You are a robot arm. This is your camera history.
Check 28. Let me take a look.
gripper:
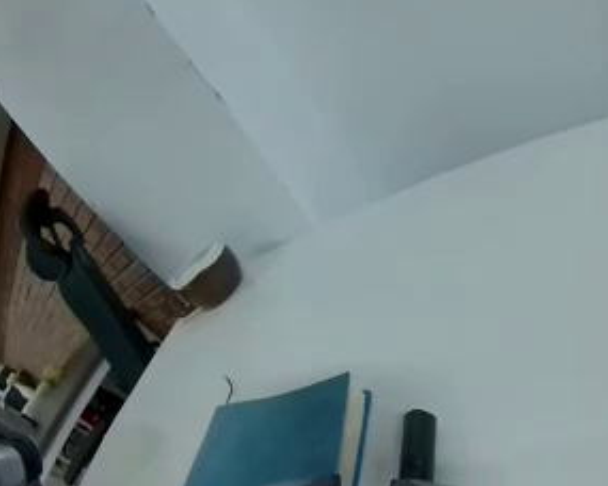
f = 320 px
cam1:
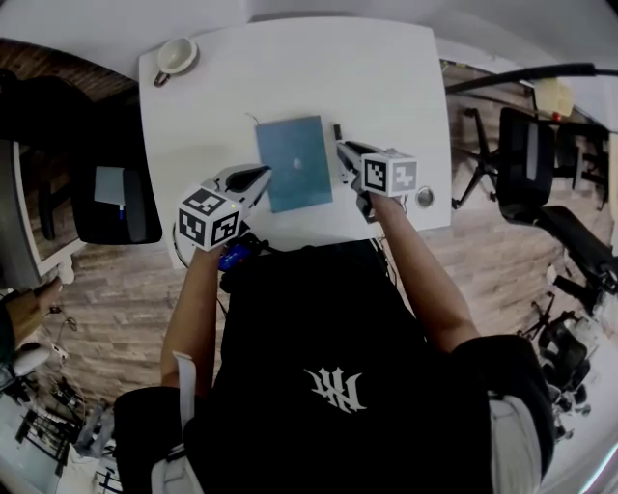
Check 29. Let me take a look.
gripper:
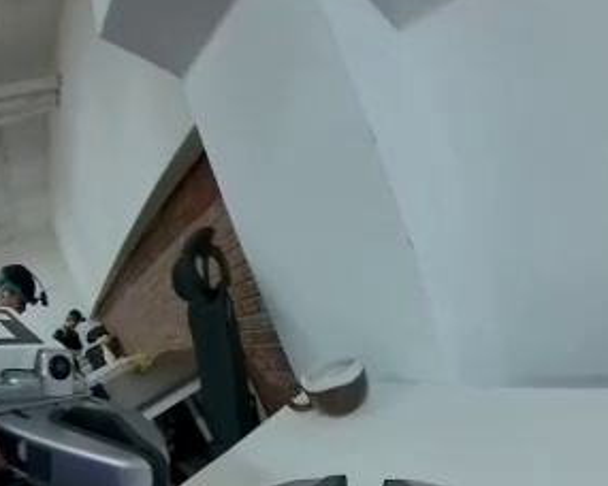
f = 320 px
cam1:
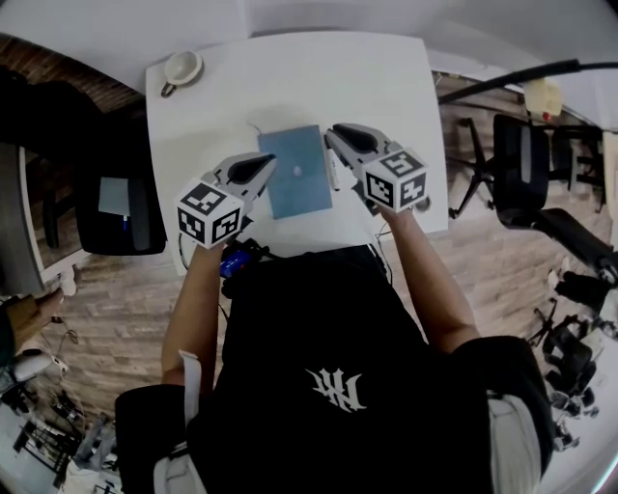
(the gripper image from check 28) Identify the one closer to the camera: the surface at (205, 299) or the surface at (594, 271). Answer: The surface at (594, 271).
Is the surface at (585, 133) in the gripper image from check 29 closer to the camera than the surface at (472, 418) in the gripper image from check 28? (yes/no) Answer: No.
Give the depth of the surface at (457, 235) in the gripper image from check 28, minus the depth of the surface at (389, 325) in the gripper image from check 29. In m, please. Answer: -0.205m.
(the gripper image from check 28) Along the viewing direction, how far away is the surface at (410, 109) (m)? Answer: 0.497m.
